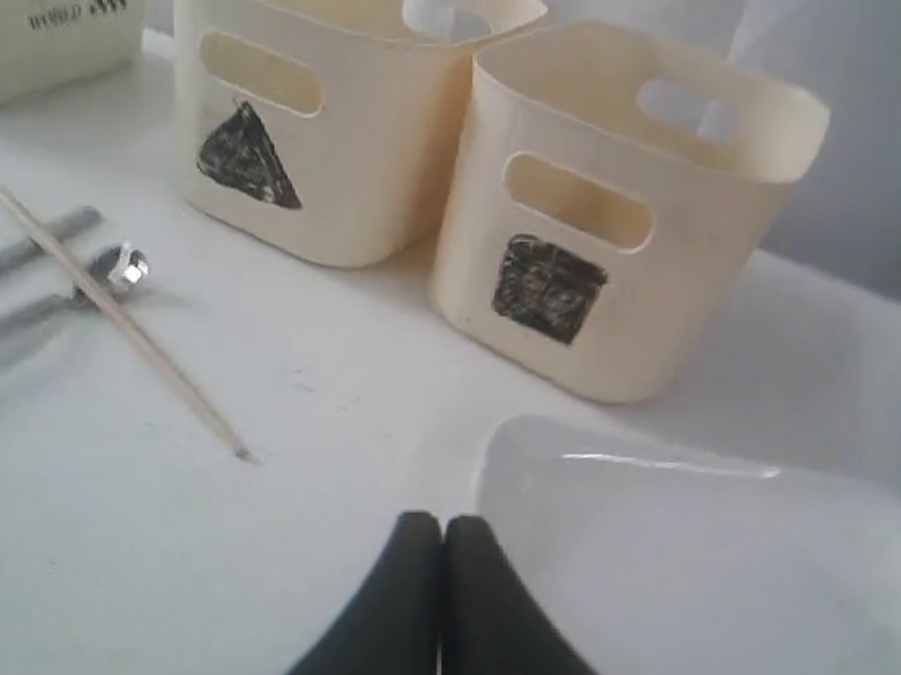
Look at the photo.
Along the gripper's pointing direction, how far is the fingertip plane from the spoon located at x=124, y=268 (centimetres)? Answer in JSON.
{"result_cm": 31.6}
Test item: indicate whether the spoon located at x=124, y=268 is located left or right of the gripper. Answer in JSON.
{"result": "left"}
